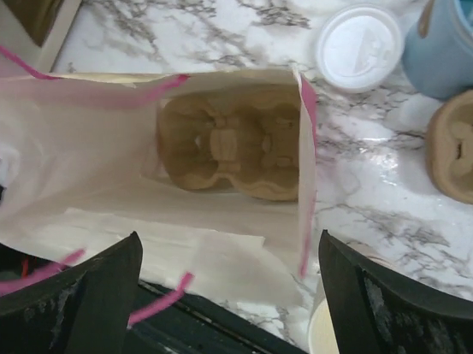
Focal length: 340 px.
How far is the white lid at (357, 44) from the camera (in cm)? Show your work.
True span ≈ 9.1 cm
Edge pixels: (331, 18), (387, 75)
Span in the image = √((387 - 331)² + (75 - 18)²) = 80 px
Depth = focal length · true span / span in the image = 340 · 9.1 / 80 = 38.7 cm
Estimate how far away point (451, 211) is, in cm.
38.9
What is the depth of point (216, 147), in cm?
35.0
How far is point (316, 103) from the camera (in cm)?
41.1
